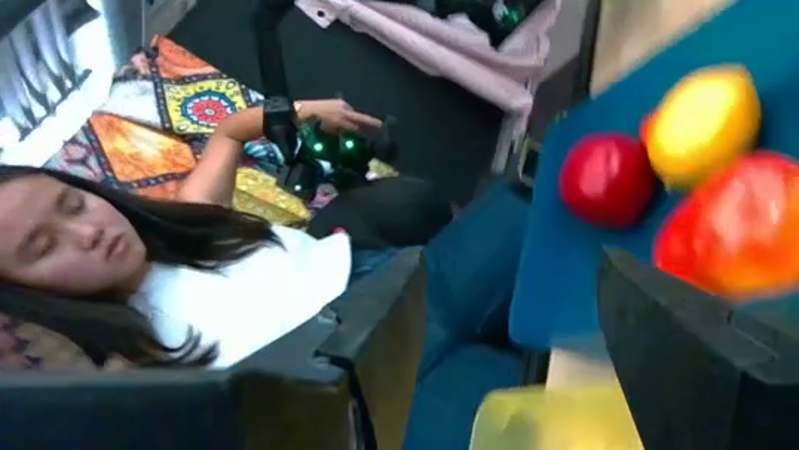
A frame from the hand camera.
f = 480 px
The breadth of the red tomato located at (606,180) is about 6 centimetres.
